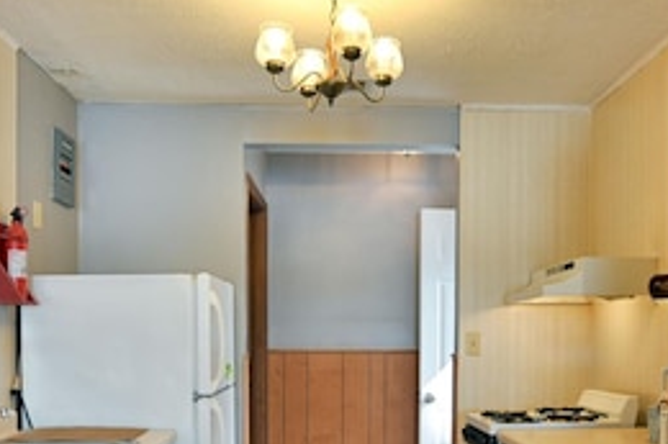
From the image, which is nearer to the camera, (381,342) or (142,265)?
(142,265)

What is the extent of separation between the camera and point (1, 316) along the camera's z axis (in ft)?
10.4

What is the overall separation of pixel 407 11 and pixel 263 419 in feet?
9.68

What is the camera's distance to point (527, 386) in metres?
3.97

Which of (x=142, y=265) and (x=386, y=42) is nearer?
(x=386, y=42)

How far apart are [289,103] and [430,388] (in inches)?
73.4

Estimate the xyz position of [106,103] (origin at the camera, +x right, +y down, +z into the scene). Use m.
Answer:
(-1.09, -0.55, 4.17)

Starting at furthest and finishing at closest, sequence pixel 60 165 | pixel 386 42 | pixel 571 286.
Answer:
pixel 60 165 → pixel 571 286 → pixel 386 42

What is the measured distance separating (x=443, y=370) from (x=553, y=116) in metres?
1.63

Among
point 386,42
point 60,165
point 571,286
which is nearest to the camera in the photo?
point 386,42

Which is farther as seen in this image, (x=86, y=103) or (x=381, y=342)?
(x=381, y=342)

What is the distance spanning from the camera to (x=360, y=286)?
5284 millimetres

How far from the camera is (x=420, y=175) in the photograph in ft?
17.7

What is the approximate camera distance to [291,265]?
533 cm

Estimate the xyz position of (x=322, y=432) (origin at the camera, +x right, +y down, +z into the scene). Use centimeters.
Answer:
(-7, 133, 514)

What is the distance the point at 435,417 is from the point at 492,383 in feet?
3.18

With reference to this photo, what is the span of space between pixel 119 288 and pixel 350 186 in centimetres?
236

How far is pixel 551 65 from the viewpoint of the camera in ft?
11.7

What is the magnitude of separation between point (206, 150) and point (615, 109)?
1.91m

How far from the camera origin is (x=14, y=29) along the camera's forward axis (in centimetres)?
325

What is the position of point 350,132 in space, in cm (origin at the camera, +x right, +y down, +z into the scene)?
(8, -42, 413)

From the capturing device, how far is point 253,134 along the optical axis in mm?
4162

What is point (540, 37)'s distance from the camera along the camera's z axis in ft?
10.7
